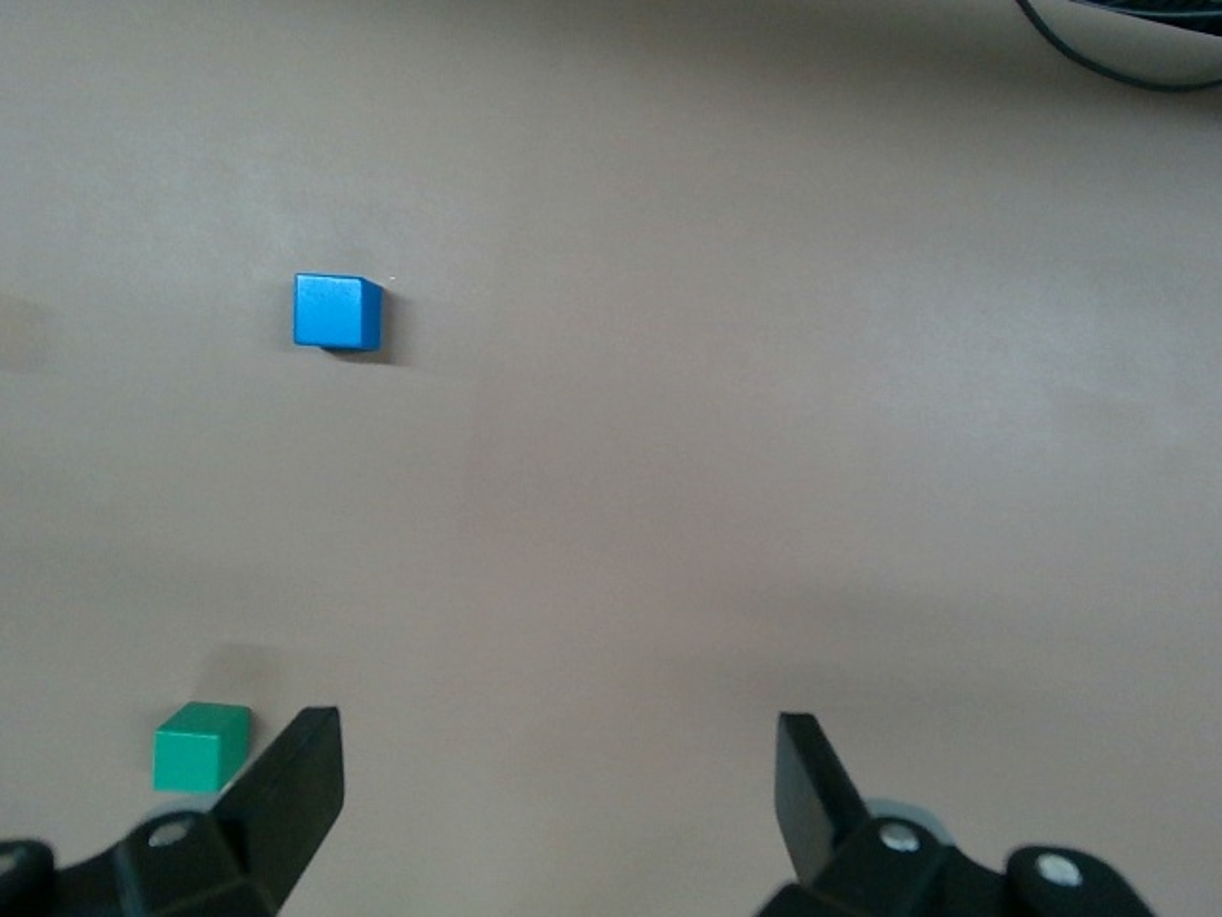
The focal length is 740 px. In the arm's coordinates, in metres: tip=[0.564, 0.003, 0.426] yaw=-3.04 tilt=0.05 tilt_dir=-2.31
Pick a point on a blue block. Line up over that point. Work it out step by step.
Blue block: at (340, 312)
Spot straight below the gripper: (578, 491)
Offset right in the picture ~ -0.165 m
Offset up in the picture ~ 0.138 m
Picture right, in the arm's axes = (cos(yaw), sin(yaw)) = (cos(-3.04), sin(-3.04)) = (-0.995, -0.101)
Picture up, in the arm's axes = (-sin(yaw), cos(yaw)) = (0.101, -0.995)
Move = offset right * picture right + offset up * picture up = -0.165 * (-0.995, -0.101) + 0.138 * (0.101, -0.995) = (0.178, -0.121) m
Goal = tip + move = (0.564, 0.003) + (0.178, -0.121) = (0.742, -0.118) m
Distance to move = sqrt(0.178**2 + (-0.121)**2) = 0.215 m
Already lined up (within 0.02 m)? 0.215 >= 0.02, so no
